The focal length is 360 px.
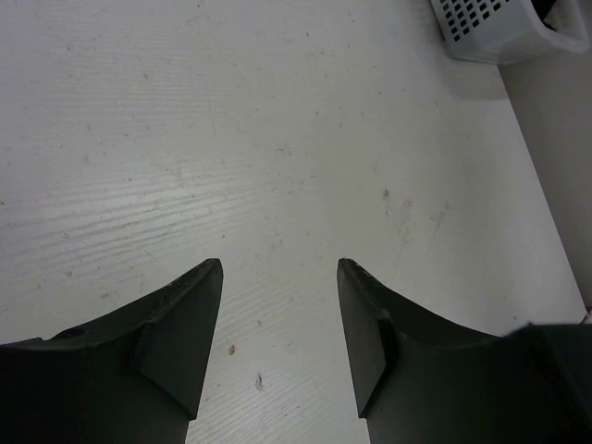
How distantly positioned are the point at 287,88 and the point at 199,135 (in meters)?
0.095

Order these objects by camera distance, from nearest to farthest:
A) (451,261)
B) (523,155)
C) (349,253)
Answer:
1. (349,253)
2. (451,261)
3. (523,155)

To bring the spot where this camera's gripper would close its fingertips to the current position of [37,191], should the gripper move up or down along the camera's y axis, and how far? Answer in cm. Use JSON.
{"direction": "up", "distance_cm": 3.5}

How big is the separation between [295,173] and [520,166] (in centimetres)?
42.7

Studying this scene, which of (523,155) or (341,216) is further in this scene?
(523,155)

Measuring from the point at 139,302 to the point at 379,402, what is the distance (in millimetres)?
66

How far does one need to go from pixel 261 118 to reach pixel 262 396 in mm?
191

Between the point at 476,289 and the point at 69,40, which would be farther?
the point at 476,289

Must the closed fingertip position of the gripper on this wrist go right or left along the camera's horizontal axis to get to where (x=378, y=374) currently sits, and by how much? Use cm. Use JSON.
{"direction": "right", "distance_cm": 2.5}

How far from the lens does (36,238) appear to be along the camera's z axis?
0.173m

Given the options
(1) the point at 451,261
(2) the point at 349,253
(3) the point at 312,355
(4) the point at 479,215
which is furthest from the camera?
(4) the point at 479,215

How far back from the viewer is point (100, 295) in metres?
0.183

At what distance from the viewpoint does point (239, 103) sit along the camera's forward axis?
260 millimetres

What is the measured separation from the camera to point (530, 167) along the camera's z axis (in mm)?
555

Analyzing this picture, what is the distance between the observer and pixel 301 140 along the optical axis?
28.6 cm

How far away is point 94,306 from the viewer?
180mm

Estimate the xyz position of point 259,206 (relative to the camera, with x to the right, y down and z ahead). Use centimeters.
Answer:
(-2.1, -1.4, 25.0)

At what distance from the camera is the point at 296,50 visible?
12.07 inches

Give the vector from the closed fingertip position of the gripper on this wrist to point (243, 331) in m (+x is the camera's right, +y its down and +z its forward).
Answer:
(-0.023, 0.048, 0.074)

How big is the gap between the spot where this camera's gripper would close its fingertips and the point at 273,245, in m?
0.101

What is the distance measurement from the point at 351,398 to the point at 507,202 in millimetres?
367

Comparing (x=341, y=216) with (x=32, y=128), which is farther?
(x=341, y=216)

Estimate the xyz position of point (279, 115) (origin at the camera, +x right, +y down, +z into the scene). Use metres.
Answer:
(-0.007, -0.087, 0.280)

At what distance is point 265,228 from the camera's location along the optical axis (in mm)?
249

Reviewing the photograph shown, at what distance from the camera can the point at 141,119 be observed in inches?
8.47

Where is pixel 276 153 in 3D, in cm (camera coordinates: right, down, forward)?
(-1.0, -5.5, 26.9)

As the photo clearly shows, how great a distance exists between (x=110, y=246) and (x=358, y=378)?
14.6 centimetres
